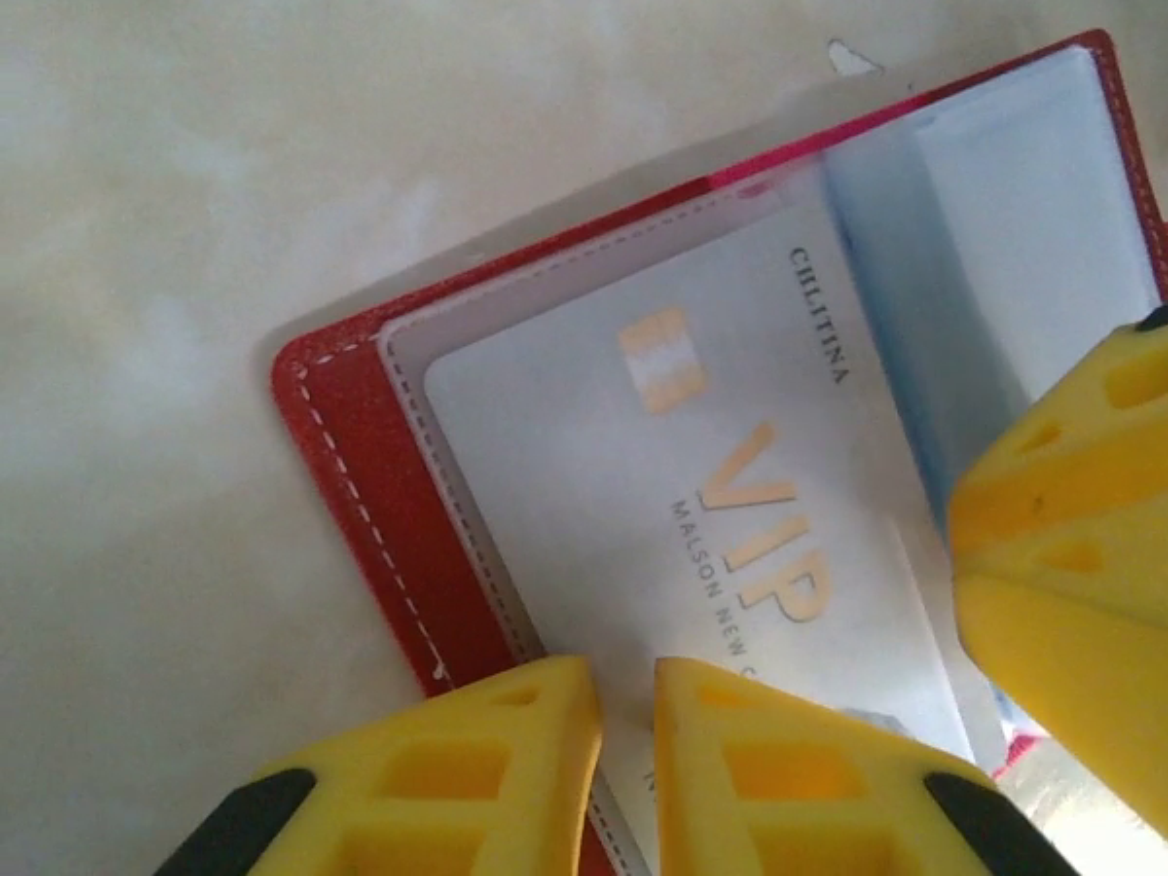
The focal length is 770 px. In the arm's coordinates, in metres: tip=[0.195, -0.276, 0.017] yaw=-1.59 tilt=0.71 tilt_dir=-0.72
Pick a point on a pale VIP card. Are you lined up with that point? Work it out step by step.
Pale VIP card: at (682, 452)
Spot straight below the gripper: (616, 694)
Gap right in the image ≈ 0.006 m
Gap up in the image ≈ 0.030 m
Image right, in the arm's axes = (cos(yaw), sin(yaw)) = (cos(-1.59), sin(-1.59)) = (-0.019, -1.000)
Image up, in the arm's axes = (-sin(yaw), cos(yaw)) = (1.000, -0.019)
Move = gap right · image right + gap up · image up = 0.006 · (-0.019, -1.000) + 0.030 · (1.000, -0.019) = (0.030, -0.007) m
Target = tip + move = (0.195, -0.276) + (0.030, -0.007) = (0.225, -0.283) m
Distance to move = √(0.030² + (-0.007)²) = 0.031 m
Lined up (within 0.02 m)? 0.031 ≥ 0.02, so no
